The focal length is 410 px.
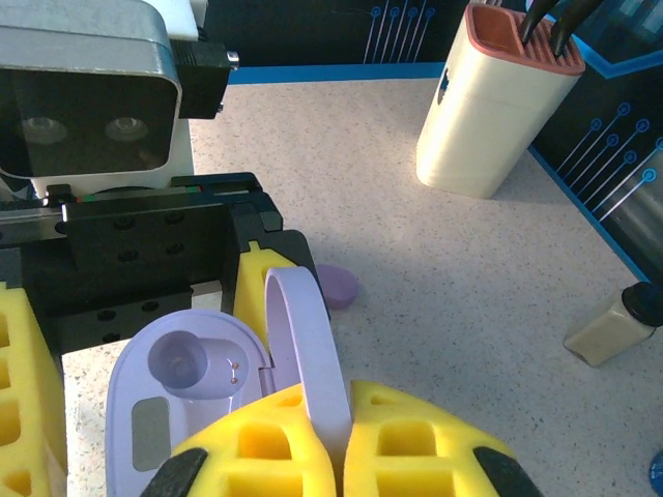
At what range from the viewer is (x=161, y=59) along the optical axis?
9.2 centimetres

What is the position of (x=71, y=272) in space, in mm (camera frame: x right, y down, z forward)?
(-88, 7, 135)

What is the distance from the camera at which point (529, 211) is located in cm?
59.0

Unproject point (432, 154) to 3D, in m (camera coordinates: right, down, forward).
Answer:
(0.136, -0.134, 0.554)

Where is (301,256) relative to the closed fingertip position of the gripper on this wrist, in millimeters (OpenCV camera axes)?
(-13, -33, 54)

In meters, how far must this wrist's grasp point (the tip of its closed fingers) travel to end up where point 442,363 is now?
0.36

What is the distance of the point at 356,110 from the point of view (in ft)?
2.20

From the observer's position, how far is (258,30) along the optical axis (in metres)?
0.68

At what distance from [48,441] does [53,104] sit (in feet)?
0.26

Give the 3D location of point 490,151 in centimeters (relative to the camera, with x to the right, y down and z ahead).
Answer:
(20.2, -13.0, 51.9)

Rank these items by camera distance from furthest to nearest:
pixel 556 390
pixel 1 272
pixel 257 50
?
pixel 257 50 > pixel 556 390 > pixel 1 272

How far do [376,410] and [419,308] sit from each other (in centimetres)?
39.6

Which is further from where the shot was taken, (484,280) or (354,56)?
(354,56)

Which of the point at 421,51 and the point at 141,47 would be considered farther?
the point at 421,51

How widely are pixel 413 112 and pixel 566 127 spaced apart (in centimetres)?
24.6

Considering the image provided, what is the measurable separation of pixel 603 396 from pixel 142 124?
508 mm

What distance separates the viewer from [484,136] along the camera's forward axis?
0.50 meters

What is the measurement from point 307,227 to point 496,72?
27.5cm

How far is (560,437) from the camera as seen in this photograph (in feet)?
1.30

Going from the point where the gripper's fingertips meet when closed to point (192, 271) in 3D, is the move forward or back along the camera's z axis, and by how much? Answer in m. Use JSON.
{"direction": "forward", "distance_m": 0.070}

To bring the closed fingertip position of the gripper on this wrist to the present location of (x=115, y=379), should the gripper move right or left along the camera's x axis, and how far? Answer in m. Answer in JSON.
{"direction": "left", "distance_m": 0.057}

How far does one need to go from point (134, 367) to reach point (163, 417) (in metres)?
0.01

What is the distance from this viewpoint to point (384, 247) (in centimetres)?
50.4

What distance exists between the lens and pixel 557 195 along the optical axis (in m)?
0.62

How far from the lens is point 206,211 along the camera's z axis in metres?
0.15

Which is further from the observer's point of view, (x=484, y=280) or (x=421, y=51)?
(x=421, y=51)

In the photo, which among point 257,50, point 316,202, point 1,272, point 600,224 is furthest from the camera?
point 257,50
